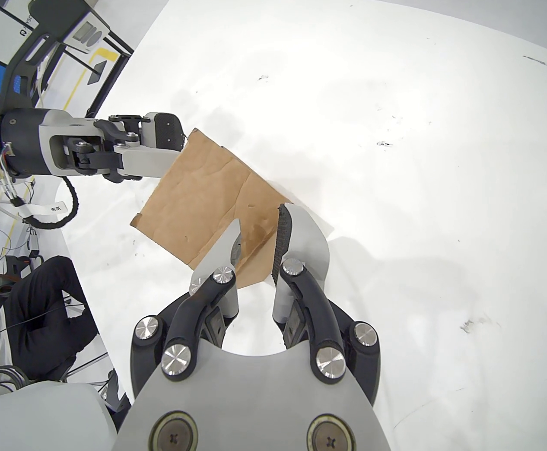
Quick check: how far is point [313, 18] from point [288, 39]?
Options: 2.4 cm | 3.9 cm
3.9 cm
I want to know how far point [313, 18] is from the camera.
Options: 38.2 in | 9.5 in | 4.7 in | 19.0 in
9.5 in
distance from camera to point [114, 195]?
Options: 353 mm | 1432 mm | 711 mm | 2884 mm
353 mm
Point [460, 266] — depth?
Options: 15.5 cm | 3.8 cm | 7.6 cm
15.5 cm
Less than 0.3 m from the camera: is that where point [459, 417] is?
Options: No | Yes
Yes
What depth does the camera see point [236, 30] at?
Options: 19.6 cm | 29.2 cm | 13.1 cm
29.2 cm
